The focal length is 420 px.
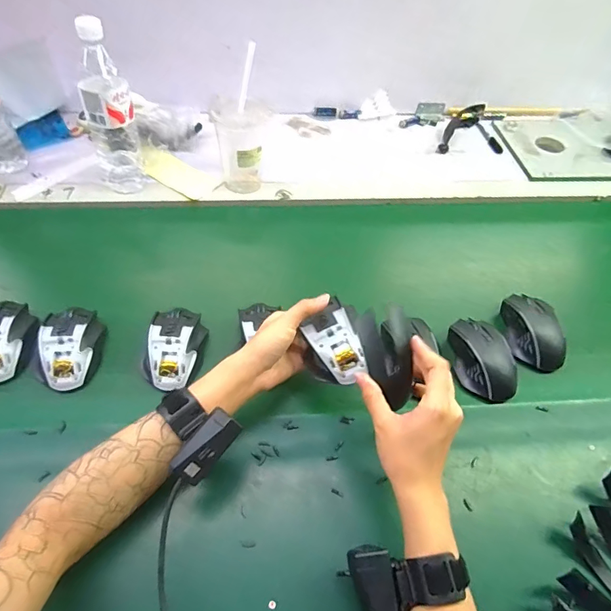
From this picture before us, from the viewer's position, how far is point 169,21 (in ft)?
2.816

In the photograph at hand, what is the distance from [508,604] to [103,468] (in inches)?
15.55

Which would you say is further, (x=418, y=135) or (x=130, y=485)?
(x=418, y=135)

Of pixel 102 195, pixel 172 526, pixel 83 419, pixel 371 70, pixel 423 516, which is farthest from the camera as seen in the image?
pixel 371 70

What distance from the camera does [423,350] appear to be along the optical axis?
1.296 feet

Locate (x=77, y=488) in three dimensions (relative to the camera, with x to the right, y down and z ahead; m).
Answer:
(-0.198, 0.159, 0.338)

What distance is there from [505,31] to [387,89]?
0.229 metres

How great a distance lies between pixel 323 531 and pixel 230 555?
0.312 ft

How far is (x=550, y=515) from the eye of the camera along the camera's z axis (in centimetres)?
44.2

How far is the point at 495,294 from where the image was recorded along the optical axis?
65.8 cm

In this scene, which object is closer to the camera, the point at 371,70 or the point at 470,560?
the point at 470,560

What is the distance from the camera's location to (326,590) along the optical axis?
0.369m

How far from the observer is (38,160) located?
75.9 cm

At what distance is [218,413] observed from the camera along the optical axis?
0.376m

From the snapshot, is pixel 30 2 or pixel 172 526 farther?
pixel 30 2

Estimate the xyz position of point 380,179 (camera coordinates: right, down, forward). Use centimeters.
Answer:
(13.5, -22.3, 82.5)

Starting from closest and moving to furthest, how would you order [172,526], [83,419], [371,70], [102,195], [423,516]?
[423,516] → [172,526] → [83,419] → [102,195] → [371,70]

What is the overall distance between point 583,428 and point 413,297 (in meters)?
0.279

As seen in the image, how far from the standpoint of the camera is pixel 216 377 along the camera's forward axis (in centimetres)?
41.8

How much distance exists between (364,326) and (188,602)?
302 millimetres

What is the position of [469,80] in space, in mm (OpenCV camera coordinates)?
(329, -447, 950)

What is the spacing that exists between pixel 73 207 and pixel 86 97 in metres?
0.160

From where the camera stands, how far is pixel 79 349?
0.489 meters
